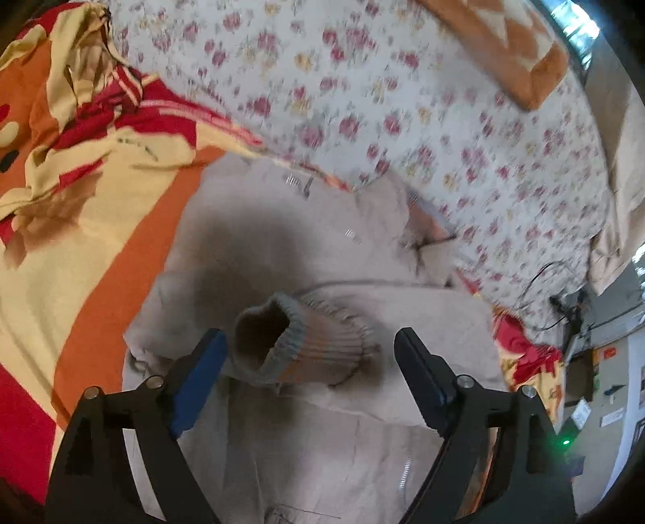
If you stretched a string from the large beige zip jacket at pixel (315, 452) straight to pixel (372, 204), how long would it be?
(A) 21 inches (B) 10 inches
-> B
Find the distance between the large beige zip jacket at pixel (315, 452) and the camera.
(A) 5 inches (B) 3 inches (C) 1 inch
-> A
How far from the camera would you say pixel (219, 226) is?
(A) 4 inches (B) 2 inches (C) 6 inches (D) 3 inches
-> C
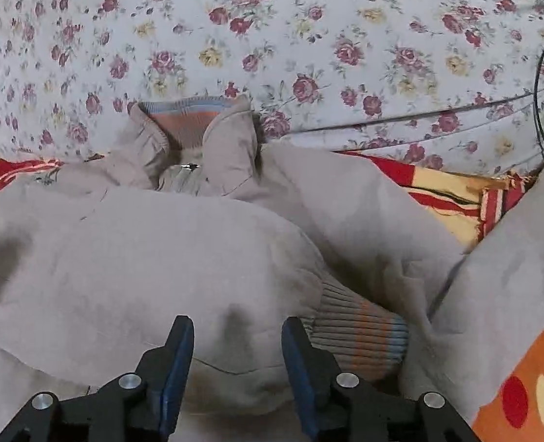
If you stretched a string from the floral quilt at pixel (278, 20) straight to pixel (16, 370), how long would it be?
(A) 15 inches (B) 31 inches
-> A
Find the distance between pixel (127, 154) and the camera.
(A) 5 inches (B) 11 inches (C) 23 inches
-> B
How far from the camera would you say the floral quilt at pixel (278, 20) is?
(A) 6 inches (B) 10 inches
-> B
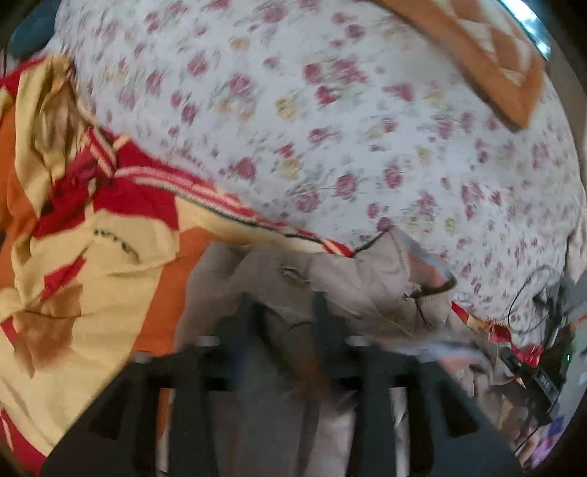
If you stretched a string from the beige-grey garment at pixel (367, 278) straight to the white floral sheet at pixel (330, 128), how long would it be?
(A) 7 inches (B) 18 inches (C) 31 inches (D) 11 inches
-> A
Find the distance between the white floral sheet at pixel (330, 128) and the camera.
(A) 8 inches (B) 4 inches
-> A
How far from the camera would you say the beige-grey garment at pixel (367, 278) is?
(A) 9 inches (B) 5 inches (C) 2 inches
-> A
